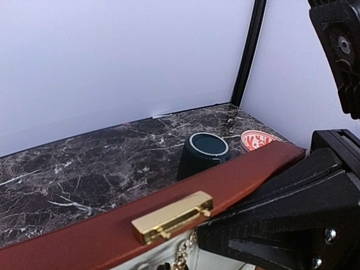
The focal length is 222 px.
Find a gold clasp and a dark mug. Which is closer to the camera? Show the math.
Gold clasp: pixel (172, 219), depth: about 7.7 cm
Dark mug: pixel (204, 154), depth: about 34.9 cm
Comparison: 7.7 < 34.9
Answer: gold clasp
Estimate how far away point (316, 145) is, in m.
0.114
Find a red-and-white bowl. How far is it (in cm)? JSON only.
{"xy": [258, 138], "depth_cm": 49.7}
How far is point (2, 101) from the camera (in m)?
0.361
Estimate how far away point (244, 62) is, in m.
0.717
